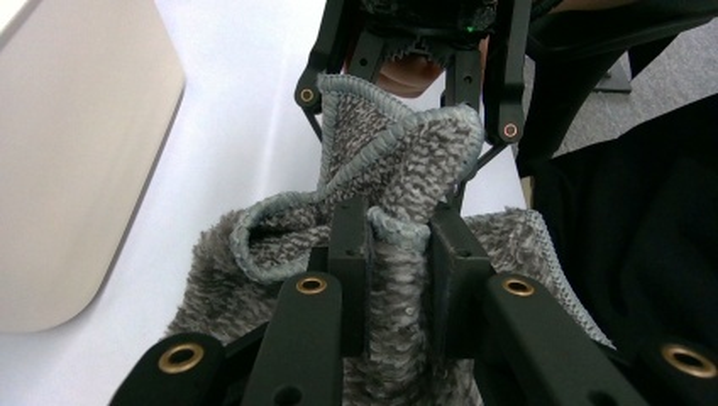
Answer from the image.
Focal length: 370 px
What is the Euclidean distance between pixel <58, 76> and the fluffy grey cloth @ <398, 159>? Reply in plain English.

Approximately 199mm.

Taking depth into account, what's the distance between pixel <700, 295> and pixel <215, 323>? Reply in plain English.

Just about 352mm.

Where along the depth axis is pixel <512, 117>, counting from the camera? Reply in plain English.

I'd estimate 141mm.

Quick one: depth of the fluffy grey cloth @ <398, 159>? Reply in plain English.

107mm from the camera.

please estimate depth for pixel <700, 295>
Reply in plain English.

Somewhere near 280mm.

